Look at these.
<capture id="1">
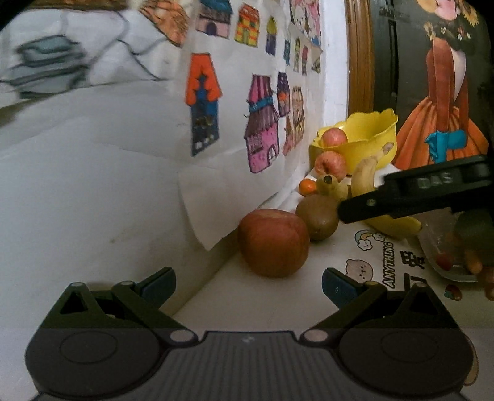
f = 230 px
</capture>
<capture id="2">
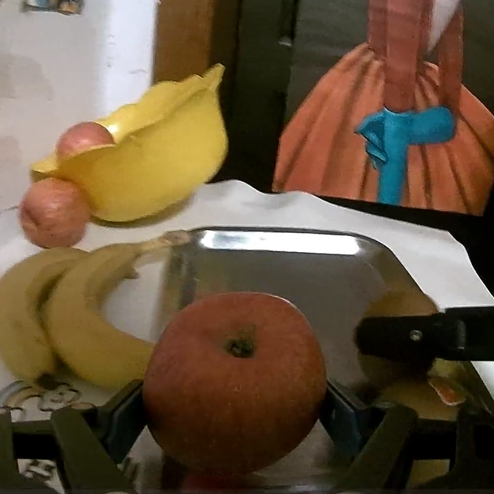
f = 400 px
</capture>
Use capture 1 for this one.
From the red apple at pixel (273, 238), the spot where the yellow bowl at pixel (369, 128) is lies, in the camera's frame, 29.2 cm to the right, 24.1 cm up and 31.0 cm forward.
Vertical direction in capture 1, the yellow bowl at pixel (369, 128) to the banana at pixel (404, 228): down.
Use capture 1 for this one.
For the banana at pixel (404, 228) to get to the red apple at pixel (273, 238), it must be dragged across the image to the left.
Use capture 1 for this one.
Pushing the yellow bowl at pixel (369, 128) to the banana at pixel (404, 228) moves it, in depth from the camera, closer
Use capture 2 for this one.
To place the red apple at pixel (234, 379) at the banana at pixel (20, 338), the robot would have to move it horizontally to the left in the image.
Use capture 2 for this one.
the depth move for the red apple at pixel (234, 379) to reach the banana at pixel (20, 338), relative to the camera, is farther
